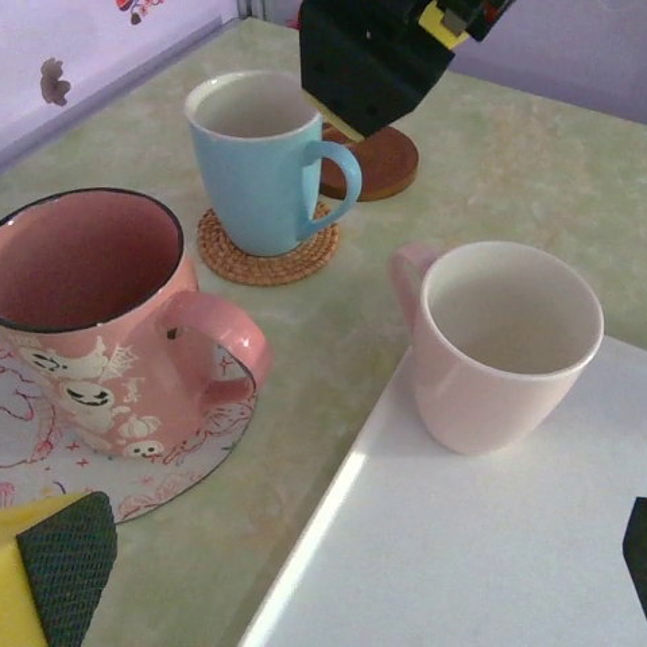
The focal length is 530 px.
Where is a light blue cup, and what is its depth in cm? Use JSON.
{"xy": [260, 148], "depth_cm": 30.2}
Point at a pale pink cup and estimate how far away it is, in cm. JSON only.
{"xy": [506, 324], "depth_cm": 28.1}
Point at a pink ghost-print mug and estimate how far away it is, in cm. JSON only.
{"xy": [81, 276], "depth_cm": 26.6}
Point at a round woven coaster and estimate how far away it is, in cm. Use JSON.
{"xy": [243, 268], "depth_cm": 38.0}
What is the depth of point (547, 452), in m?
0.304
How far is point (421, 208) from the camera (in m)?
0.440
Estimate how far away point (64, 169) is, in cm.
44.9
